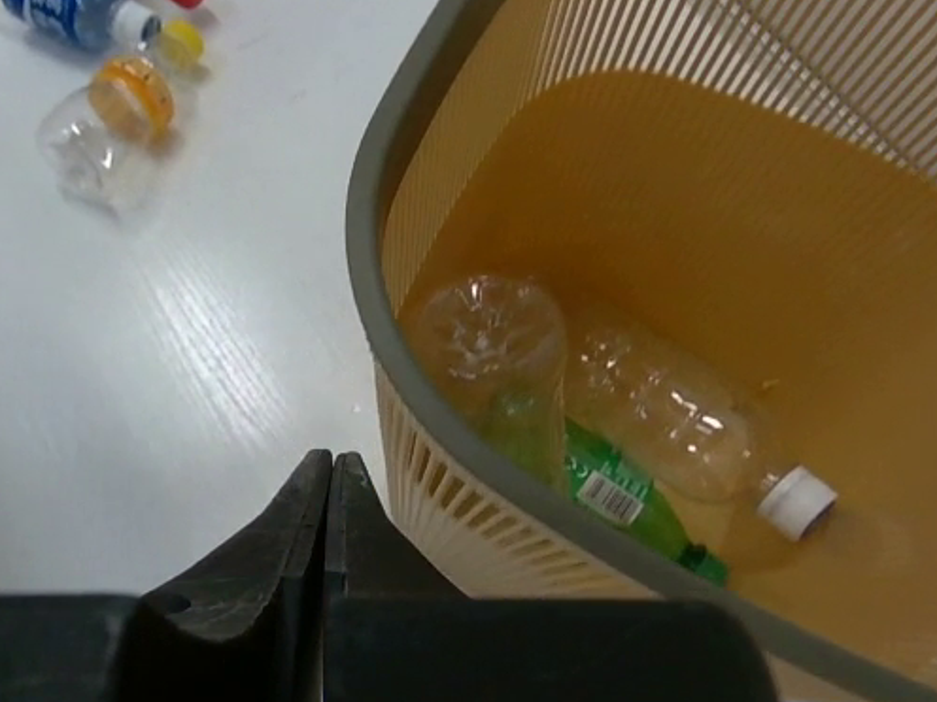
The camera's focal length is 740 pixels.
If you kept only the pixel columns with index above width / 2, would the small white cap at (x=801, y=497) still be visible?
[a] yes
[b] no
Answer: [a]
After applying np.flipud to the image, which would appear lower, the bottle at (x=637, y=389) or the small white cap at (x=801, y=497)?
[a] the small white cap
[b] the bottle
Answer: [b]
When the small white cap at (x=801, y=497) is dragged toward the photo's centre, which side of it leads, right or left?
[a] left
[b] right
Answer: [a]
